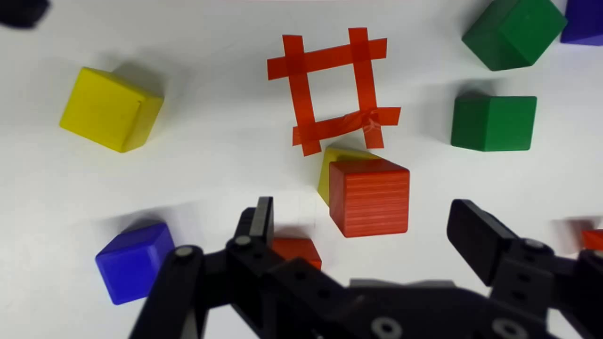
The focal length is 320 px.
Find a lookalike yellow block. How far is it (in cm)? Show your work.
Pixel: (111, 109)
Endpoints: (97, 142), (124, 81)
Size in the image = √((124 − 97)² + (142 − 81)²) = 67 px
Physical size ≈ 5.2 cm
Distance from the camera = focal length × physical size / size in the image = 320 × 5.2 / 67 = 24.8 cm
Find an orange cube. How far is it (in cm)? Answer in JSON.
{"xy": [369, 185], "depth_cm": 22.8}
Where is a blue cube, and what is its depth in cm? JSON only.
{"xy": [130, 258], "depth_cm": 26.4}
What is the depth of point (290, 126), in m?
0.32
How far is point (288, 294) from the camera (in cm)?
8.4
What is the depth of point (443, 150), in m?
0.34
